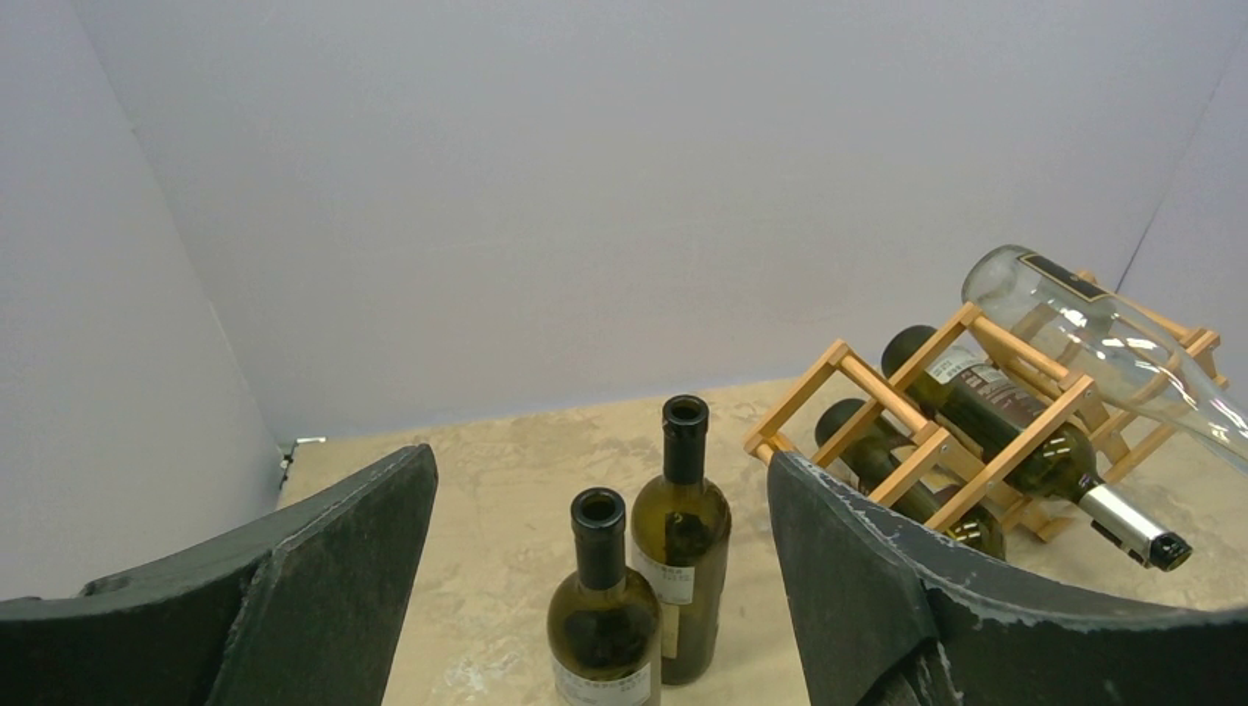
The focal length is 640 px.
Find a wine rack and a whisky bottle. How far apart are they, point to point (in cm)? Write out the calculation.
Wine rack: at (1063, 389), depth: about 50.6 cm
Whisky bottle: at (1076, 322), depth: about 54.3 cm
Offset across the image: about 6.6 cm
Depth offset = 54.3 - 50.6 = 3.7 cm
Total distance = sqrt(offset across the image^2 + depth offset^2) = sqrt(6.6^2 + 3.7^2) = 7.6 cm
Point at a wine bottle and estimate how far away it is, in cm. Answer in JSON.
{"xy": [964, 390], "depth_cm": 58.7}
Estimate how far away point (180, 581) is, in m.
0.072
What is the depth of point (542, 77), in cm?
62.4
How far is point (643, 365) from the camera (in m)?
0.848
